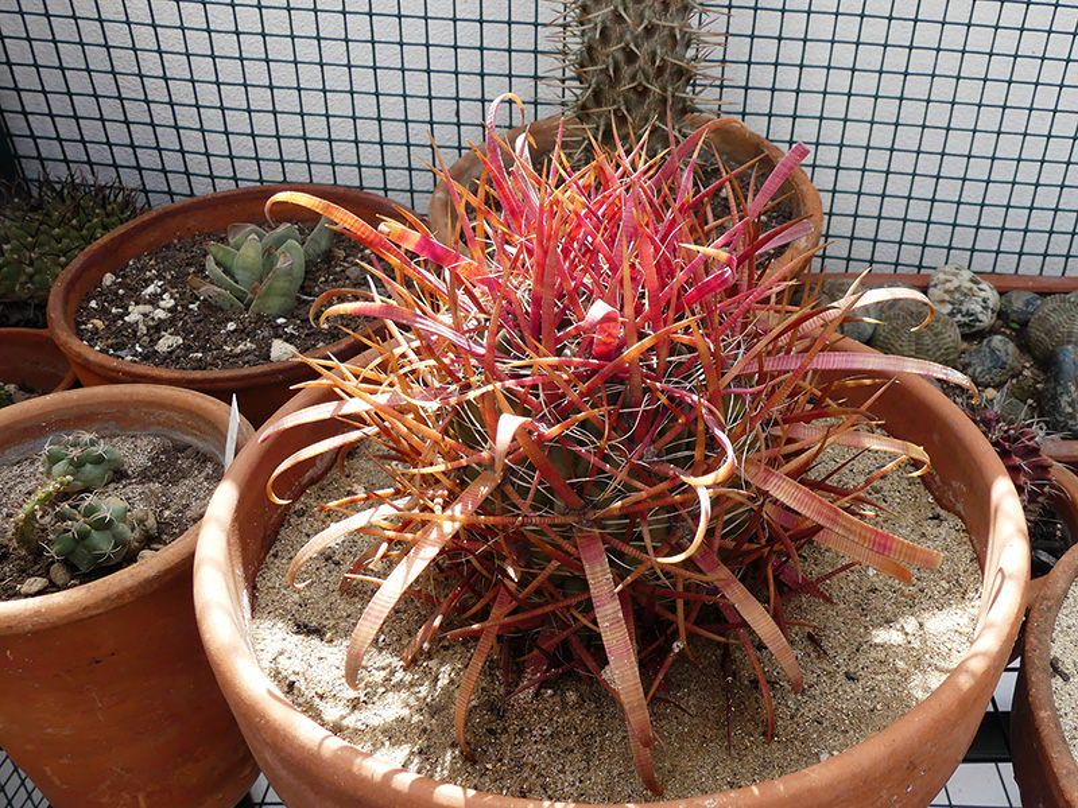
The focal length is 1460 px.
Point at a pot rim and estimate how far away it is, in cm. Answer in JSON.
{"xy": [154, 221], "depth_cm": 79.4}
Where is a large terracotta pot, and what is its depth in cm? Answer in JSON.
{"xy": [718, 139], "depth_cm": 79.0}
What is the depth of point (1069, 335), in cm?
79.0
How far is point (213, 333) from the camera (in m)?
0.74
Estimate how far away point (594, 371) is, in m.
0.48
